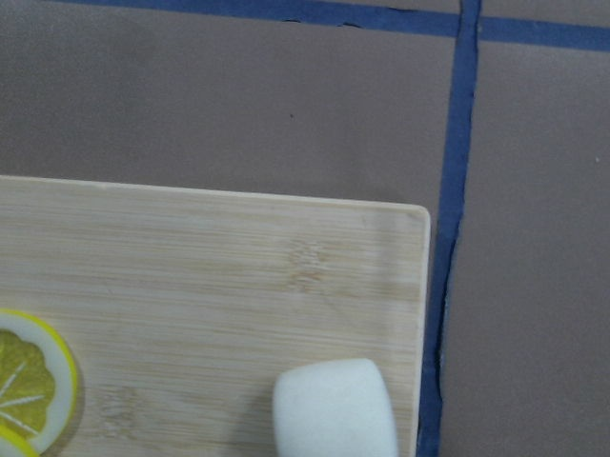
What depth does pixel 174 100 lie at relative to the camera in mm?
178

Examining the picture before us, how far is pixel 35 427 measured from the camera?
0.506 feet

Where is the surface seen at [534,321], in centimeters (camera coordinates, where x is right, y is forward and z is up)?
(8.7, 16.8, -3.4)

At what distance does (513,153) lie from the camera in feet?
0.56

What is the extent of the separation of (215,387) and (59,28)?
15.7 centimetres

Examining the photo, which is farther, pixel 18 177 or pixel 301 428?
pixel 18 177

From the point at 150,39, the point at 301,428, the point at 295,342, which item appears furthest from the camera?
the point at 150,39

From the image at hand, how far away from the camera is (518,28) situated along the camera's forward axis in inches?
6.87

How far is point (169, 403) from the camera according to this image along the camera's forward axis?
0.517 ft

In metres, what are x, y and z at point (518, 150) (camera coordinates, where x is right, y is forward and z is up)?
(0.082, 0.172, 0.031)

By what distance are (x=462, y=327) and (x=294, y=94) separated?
11.1 cm

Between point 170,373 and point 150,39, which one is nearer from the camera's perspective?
point 170,373

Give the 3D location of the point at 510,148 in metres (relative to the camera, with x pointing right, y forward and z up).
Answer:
(0.080, 0.172, 0.032)

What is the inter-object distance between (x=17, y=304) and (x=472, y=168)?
0.582 ft

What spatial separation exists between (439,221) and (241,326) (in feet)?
0.28

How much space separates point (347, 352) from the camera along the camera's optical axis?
6.16 inches

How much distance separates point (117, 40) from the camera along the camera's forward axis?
18.0cm

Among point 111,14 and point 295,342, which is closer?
point 295,342

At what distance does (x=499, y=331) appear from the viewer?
0.551 feet

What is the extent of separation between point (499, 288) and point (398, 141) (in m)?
0.07

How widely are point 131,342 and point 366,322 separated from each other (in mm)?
84

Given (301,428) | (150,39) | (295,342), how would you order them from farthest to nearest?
1. (150,39)
2. (295,342)
3. (301,428)

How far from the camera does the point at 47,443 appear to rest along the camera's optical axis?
0.505ft
